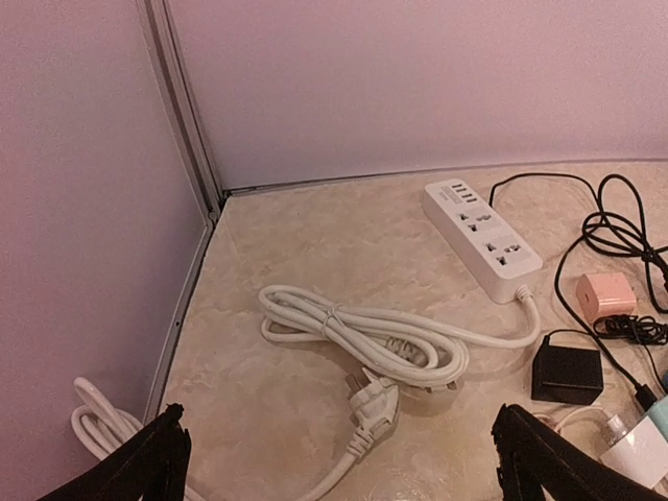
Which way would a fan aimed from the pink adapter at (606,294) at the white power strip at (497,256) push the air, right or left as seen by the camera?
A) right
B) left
B) left
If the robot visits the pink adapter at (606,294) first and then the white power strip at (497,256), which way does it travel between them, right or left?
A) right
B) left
B) left
